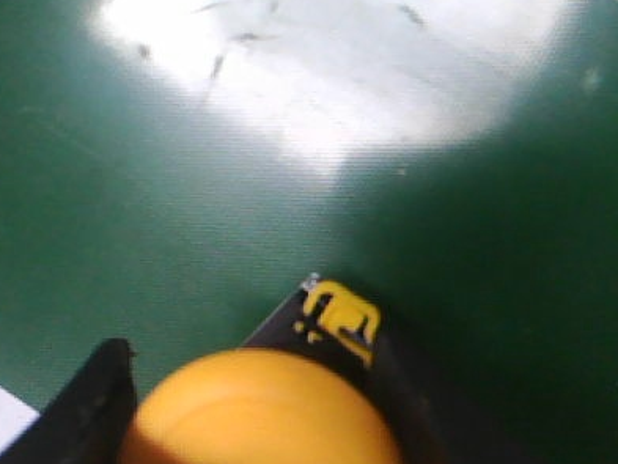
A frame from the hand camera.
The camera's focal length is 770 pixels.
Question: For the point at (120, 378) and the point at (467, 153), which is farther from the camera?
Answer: point at (467, 153)

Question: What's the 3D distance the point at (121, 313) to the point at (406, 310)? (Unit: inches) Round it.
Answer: 3

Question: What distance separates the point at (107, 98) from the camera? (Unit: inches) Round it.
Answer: 7

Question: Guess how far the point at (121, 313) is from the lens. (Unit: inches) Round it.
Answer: 7

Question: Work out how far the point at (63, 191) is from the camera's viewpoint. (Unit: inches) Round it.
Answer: 7

